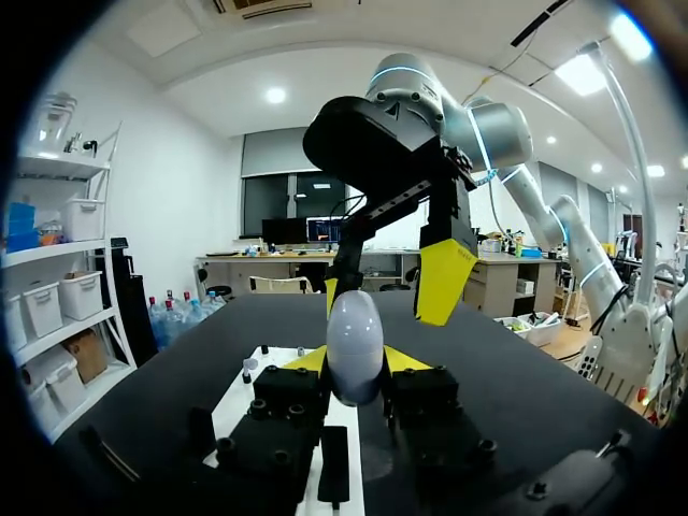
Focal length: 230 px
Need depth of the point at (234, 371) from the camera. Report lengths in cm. That's 26.6 cm.
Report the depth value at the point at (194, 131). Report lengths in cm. Its depth is about 186.5 cm.
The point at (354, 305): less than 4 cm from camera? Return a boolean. false
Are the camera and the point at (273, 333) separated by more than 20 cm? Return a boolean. true
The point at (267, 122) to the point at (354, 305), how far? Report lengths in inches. Approximately 122.1 in.
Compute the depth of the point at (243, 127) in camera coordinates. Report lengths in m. The point at (243, 127) sits about 2.357 m away.
